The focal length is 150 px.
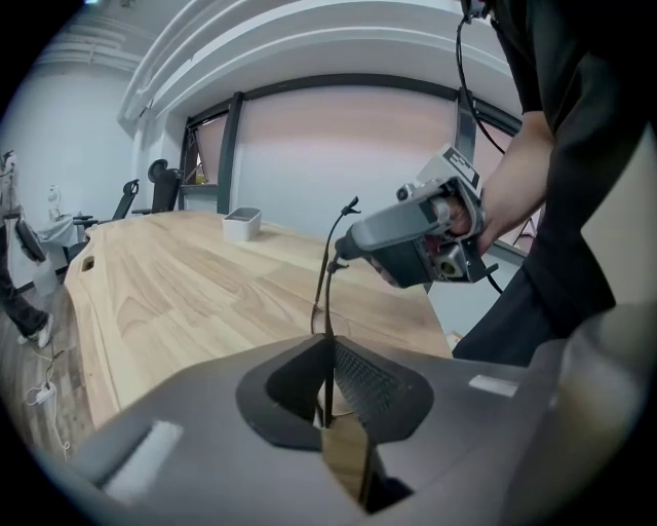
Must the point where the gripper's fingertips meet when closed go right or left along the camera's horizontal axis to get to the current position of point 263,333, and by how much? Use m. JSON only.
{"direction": "left", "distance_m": 0.080}

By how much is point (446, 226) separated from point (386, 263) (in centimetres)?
7.3

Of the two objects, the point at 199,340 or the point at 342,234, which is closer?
the point at 199,340

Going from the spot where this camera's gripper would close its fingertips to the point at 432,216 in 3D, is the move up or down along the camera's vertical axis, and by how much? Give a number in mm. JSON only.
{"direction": "up", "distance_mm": 92}

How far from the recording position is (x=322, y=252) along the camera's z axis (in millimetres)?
467

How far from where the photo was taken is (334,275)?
1.073 feet

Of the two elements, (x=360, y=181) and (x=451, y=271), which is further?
(x=360, y=181)

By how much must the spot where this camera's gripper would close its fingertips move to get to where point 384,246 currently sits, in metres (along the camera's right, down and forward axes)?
(0.039, -0.065, 0.012)

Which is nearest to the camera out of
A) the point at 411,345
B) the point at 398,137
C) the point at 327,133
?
the point at 411,345

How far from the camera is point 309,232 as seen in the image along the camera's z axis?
1.125m

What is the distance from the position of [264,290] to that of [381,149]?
1025mm

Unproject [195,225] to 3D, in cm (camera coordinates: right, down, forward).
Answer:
(-54.9, -14.8, 52.3)

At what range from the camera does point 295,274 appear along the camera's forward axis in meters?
0.303

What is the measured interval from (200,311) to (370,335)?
220mm

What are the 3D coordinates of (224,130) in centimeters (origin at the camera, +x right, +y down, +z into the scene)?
(-90.3, -114.2, 96.5)

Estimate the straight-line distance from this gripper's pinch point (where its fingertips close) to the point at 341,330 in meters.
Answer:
0.085

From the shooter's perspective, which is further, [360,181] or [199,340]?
[360,181]

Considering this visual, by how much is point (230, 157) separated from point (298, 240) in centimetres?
125.5

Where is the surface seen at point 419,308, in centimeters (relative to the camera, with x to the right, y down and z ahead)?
(17.2, 9.0, 25.7)

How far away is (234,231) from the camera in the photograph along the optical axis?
1.370 feet

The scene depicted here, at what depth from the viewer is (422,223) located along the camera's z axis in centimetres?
11.5

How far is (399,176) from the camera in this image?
32.37 inches

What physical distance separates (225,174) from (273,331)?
1510mm

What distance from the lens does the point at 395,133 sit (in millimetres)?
743

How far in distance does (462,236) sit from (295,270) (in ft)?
0.930

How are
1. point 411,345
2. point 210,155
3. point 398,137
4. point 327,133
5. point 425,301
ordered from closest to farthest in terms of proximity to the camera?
point 411,345, point 425,301, point 398,137, point 327,133, point 210,155

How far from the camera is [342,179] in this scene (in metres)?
0.937
